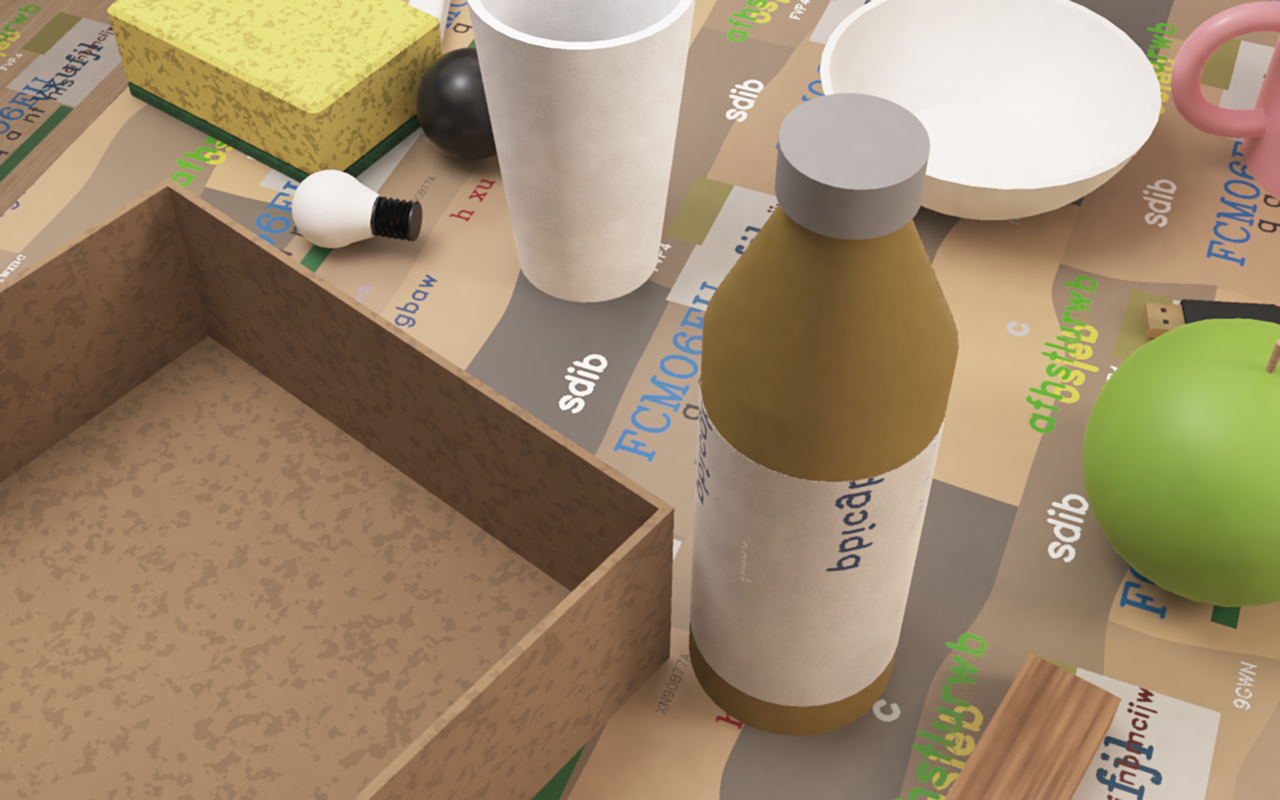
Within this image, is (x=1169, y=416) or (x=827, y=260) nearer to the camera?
(x=827, y=260)

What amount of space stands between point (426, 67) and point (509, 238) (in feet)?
0.249

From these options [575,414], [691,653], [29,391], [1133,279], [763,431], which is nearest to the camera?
[763,431]

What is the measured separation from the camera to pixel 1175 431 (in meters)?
0.432

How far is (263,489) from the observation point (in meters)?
0.497

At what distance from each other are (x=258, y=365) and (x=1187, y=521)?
0.925 feet

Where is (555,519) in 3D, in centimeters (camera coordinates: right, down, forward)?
(-2.3, 3.2, 45.2)

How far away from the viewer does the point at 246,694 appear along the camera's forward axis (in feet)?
1.475

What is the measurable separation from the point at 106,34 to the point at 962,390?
143.2 centimetres

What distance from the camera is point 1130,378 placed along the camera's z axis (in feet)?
1.479

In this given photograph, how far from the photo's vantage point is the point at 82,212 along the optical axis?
0.584 meters

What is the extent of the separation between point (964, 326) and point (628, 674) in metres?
0.180

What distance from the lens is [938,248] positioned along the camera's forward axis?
57.3cm

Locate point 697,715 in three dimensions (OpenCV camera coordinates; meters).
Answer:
(0.015, 0.085, 0.449)

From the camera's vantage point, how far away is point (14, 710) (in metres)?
0.446

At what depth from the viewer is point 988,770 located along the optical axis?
0.423 m

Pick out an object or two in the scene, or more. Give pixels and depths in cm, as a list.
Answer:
- sponge (283, 74): 57.2 cm
- bowl (1002, 96): 61.7 cm

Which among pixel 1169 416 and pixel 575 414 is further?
pixel 575 414
